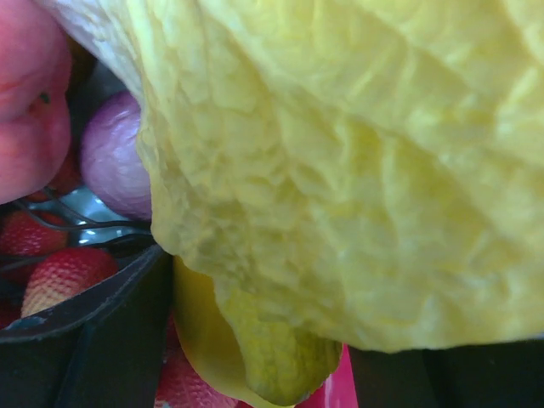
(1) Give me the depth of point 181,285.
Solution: 121 mm.
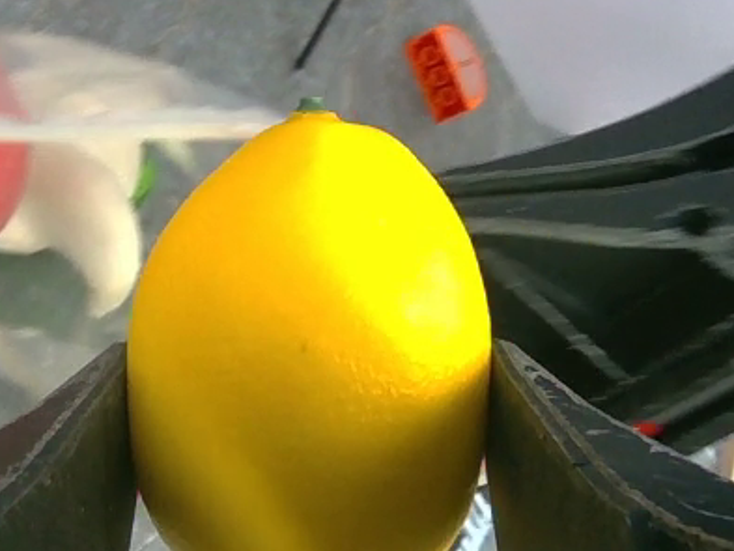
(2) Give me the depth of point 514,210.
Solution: 178 mm.
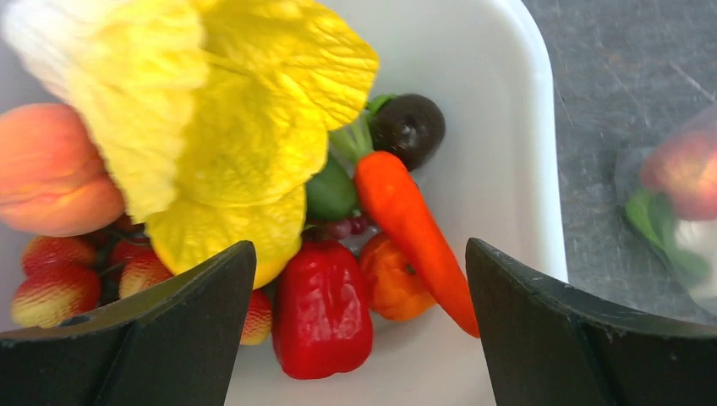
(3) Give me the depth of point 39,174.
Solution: 188 mm.
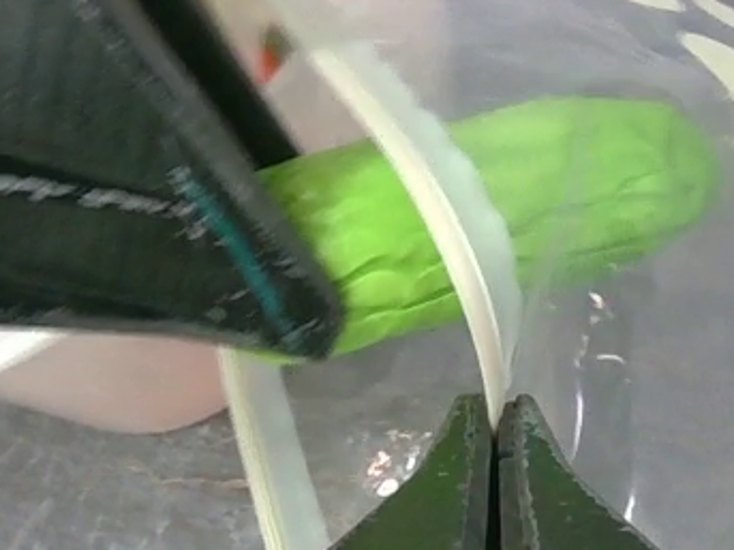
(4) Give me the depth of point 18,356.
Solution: 244 mm.
